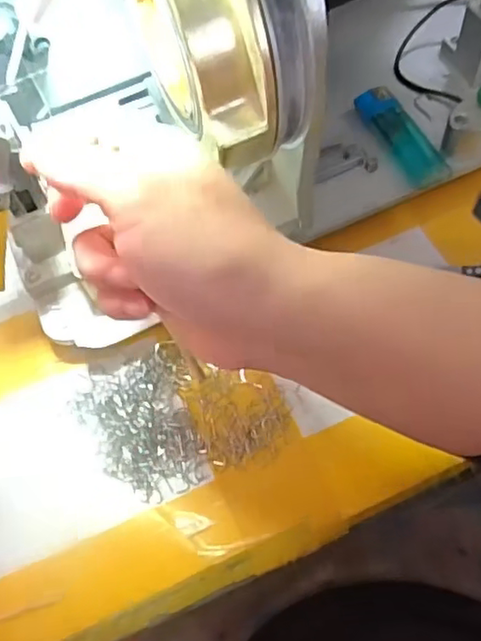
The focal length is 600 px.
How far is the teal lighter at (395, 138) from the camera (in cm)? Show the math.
Endpoints: (366, 91), (435, 182)
Physical size ≈ 7.0 cm
Size in pixels = √((435 − 366)² + (182 − 91)²) = 114 px
Distance from the camera = focal length × physical size ÷ size in pixels = 600 × 7.0 ÷ 114 = 36.8 cm
